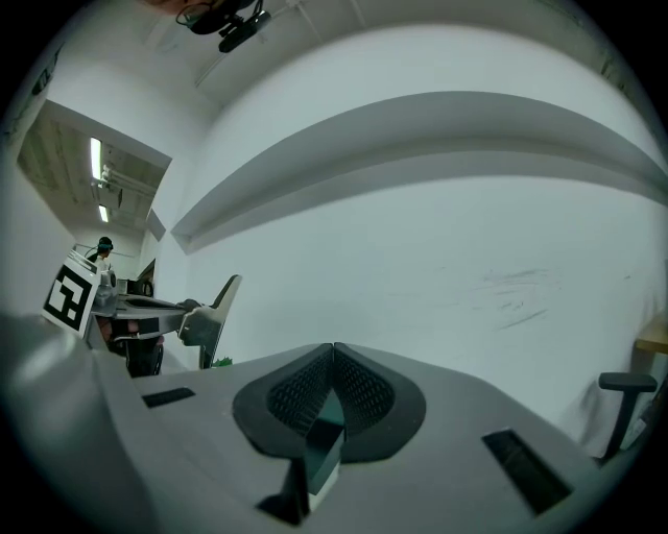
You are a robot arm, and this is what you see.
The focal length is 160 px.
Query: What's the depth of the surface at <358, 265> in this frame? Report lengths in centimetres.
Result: 39.2 centimetres
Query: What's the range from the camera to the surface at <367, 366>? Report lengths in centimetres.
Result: 7.3 centimetres
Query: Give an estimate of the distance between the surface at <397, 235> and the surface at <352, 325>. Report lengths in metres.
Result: 0.250 metres
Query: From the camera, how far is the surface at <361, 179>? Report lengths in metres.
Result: 0.425 metres
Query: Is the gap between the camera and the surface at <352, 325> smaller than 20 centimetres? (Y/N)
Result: N
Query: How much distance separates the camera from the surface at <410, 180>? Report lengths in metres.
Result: 0.365 metres
